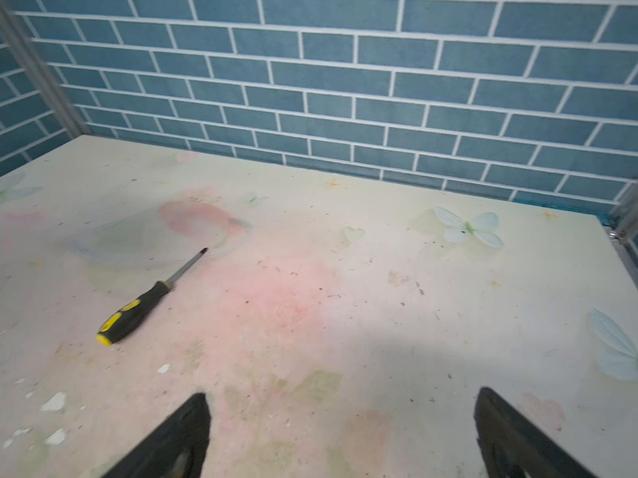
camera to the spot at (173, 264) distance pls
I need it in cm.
39.8 cm
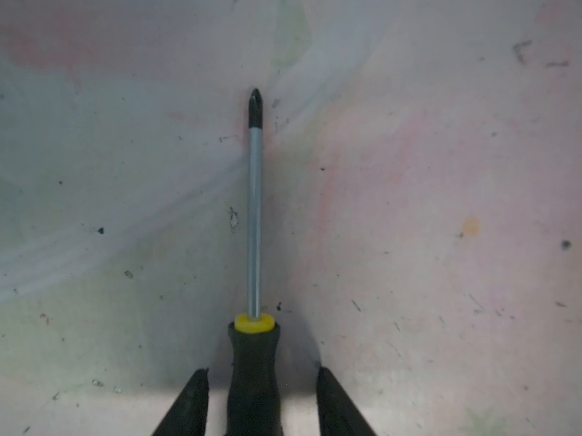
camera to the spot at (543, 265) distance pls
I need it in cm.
9.7 cm
